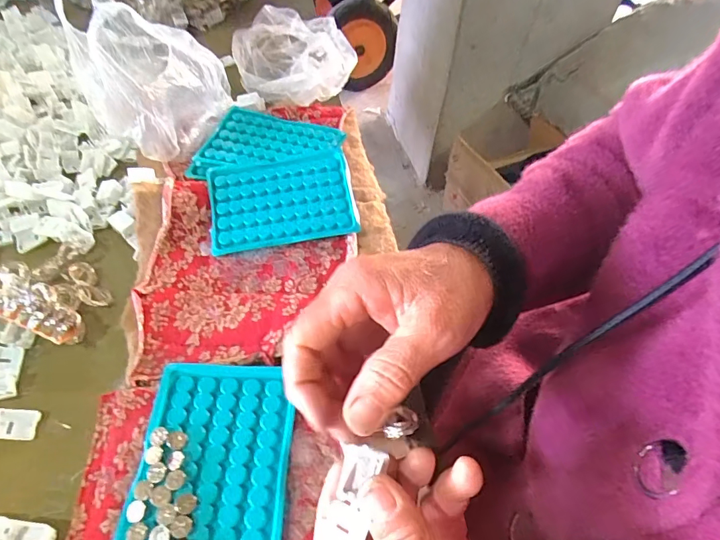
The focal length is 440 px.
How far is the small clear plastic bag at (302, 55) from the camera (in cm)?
55.3
